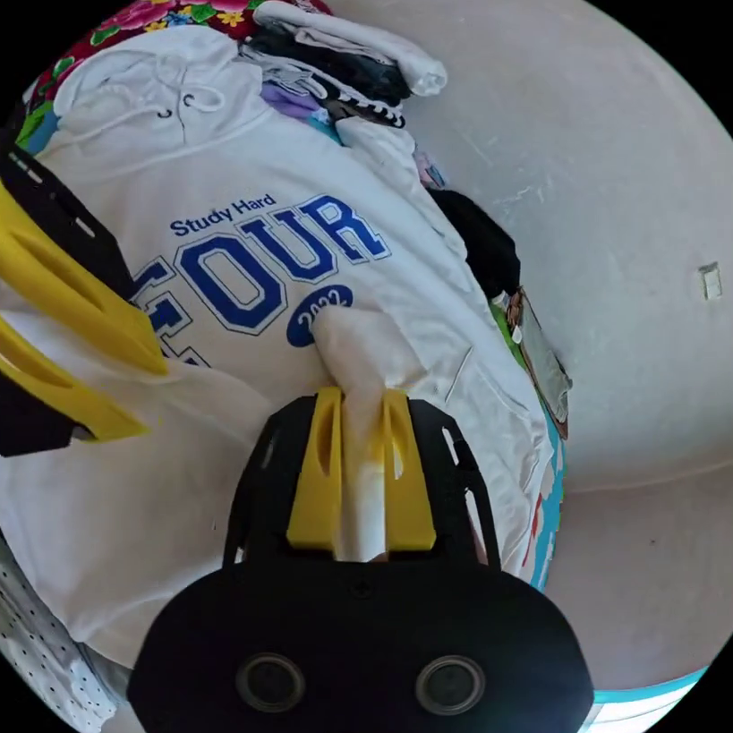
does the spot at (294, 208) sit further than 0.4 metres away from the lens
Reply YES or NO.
NO
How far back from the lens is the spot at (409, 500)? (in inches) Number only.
2.6
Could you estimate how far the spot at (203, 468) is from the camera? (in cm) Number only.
11.8
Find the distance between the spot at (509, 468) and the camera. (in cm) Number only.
31.1
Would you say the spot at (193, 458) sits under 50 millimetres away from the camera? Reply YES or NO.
NO
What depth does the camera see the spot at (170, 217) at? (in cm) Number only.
14.9
